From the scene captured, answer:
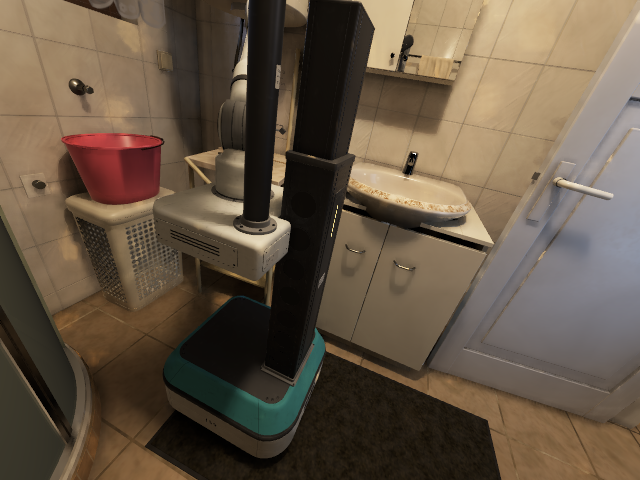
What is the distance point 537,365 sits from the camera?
1.144 meters

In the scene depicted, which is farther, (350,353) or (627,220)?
(350,353)

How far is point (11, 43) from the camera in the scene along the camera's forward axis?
832 millimetres

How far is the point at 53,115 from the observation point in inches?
38.56

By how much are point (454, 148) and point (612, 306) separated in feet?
2.835

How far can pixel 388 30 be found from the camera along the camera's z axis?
99.5 cm

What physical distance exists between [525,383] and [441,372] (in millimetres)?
364

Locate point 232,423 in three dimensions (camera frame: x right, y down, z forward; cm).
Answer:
(-26.9, 56.4, 77.4)

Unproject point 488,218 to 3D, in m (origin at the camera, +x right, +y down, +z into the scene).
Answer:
(0.848, -0.108, 1.267)

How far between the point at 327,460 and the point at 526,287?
0.989 meters

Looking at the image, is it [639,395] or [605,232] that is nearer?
[605,232]

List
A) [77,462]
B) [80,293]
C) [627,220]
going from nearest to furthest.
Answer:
[77,462], [627,220], [80,293]

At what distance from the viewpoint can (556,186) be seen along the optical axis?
0.813m

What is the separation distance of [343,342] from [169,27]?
72.76 inches

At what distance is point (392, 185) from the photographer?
1220 mm

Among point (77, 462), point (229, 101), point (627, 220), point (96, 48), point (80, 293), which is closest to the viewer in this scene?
point (229, 101)

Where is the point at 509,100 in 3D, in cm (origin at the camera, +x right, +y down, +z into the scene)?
(80.0, -58.9, 106.3)

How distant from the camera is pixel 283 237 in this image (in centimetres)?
55.4

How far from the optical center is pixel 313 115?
484 mm

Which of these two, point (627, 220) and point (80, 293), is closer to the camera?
point (627, 220)

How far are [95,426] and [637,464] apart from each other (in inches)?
82.83

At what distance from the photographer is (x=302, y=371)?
0.880 metres

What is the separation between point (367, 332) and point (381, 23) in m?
1.303
